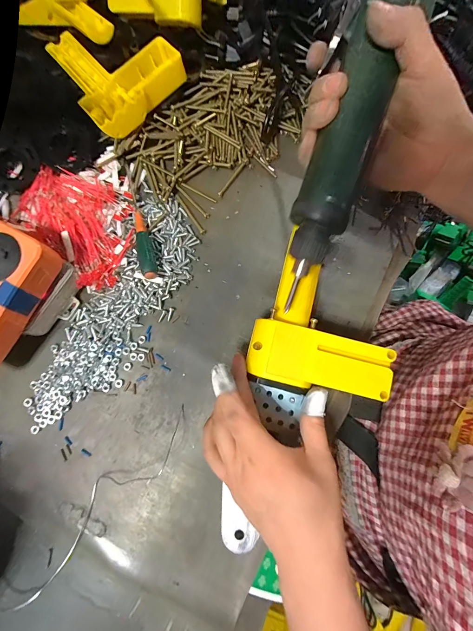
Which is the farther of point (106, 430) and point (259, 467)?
point (106, 430)

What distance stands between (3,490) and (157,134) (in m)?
0.381

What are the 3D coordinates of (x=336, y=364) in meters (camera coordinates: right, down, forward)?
(0.081, 0.039, 0.222)

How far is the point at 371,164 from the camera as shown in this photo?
0.683 ft

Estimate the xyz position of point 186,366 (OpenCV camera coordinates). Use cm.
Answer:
(-4.8, 4.9, 26.6)

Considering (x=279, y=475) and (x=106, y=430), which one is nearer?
(x=279, y=475)

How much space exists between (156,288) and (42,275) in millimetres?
94

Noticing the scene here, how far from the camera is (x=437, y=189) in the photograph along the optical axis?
212 mm

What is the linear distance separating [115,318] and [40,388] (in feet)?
0.305

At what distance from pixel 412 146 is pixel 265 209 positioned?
146mm

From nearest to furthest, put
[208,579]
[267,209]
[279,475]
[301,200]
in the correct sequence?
[279,475], [301,200], [208,579], [267,209]

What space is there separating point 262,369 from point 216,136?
26.7 centimetres

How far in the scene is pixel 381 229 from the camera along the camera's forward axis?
0.999 feet

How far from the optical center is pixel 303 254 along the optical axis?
20.7cm

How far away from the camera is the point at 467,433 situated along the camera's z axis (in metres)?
0.166

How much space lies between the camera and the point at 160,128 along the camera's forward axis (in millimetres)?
316

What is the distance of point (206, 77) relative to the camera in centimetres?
32.0

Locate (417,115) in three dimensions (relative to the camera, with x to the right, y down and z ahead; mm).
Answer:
(123, -135, 186)

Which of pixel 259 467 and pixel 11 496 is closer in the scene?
pixel 259 467

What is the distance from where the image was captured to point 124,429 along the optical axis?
9.95 inches

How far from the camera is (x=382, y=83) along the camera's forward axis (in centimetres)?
18.3

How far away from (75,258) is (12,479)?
20.1 cm

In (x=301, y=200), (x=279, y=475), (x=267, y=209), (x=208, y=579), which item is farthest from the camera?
(x=267, y=209)
